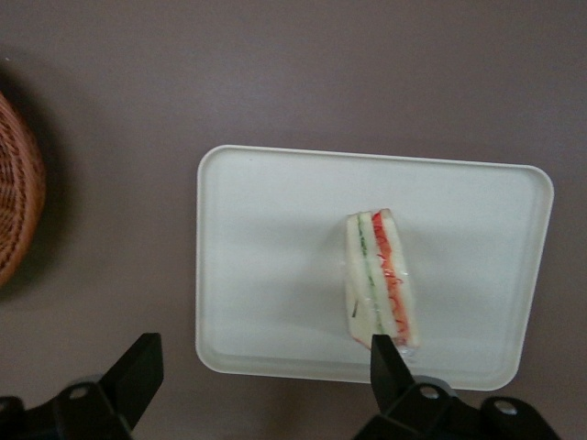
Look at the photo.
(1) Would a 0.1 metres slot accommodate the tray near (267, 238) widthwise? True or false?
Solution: False.
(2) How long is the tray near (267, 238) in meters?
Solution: 0.39
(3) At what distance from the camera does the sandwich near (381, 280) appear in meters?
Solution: 0.34
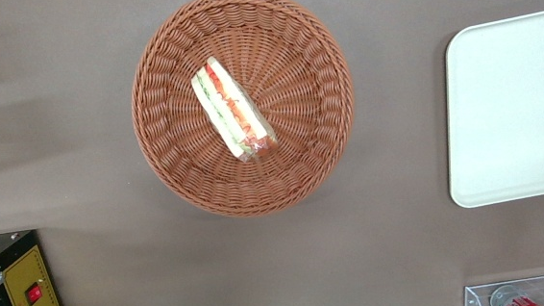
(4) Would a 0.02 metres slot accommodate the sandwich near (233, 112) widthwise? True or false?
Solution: False.
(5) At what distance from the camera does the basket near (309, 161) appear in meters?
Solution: 0.54
